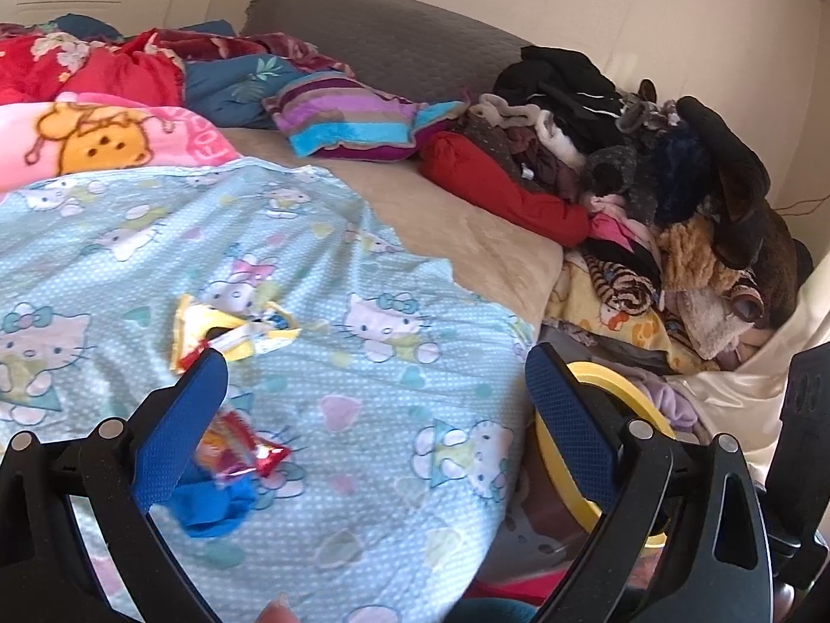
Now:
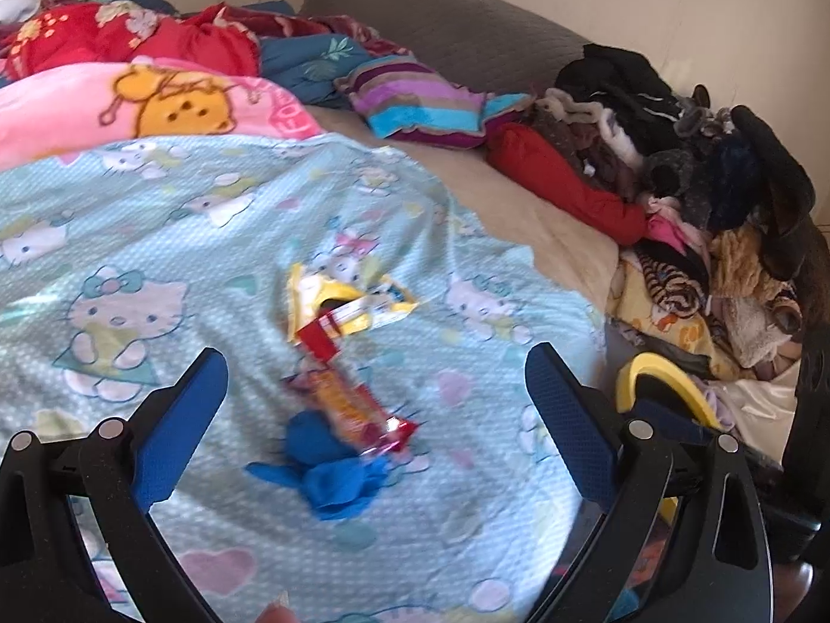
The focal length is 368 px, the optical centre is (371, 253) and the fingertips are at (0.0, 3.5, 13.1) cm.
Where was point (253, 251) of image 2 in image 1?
[152, 283]
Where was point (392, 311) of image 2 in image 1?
[271, 338]
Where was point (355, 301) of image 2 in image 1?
[237, 329]
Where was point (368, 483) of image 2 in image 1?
[235, 505]
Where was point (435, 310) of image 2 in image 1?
[332, 332]
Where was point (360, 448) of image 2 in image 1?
[214, 473]
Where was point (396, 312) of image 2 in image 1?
[277, 339]
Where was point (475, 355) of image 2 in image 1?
[367, 378]
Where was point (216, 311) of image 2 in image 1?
[112, 343]
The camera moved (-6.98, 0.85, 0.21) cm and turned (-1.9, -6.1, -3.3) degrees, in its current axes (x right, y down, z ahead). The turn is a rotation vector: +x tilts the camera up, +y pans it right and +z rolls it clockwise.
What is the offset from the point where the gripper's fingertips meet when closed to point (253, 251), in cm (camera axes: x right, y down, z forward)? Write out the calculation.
In image 1: (152, 283)
Lens distortion: too large to triangulate
Depth: about 32.9 cm
Right of the camera: about -10.9 cm
Down from the camera: about -0.2 cm
Offset = (right, down, depth) - fingertips = (-10.9, -0.2, 32.9) - (0.0, 3.5, 13.1) = (-10.9, -3.7, 19.8) cm
Between the fingers? no
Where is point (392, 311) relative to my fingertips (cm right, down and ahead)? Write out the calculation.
In image 1: (271, 338)
Lens distortion: small
With the camera's turn undone = (271, 338) rotated by (1.9, 6.1, 3.3) degrees = (308, 319)
Disparity in x = 308 - 392 = -84 px
Pixels from centre = 308 - 371 = -63 px
Depth = (focal length * move right - pixels from centre * move ahead) / disparity = (368 * (-6.98) - (-63) * 0.21) / (-84) = (-2568.64 - (-13.23)) / (-84) = -2555.41 / (-84) = 30.4 cm
Right of the camera = (x - centre x) * depth / focal length = (392 - 371) * 30.4 / 368 = 1.7 cm
Down from the camera = (y - centre y) * depth / focal length = (311 - 253) * 30.4 / 368 = 4.8 cm
Offset = (right, down, depth) - fingertips = (1.7, 4.8, 30.4) - (0.0, 3.5, 13.1) = (1.7, 1.3, 17.3) cm
Between the fingers? no
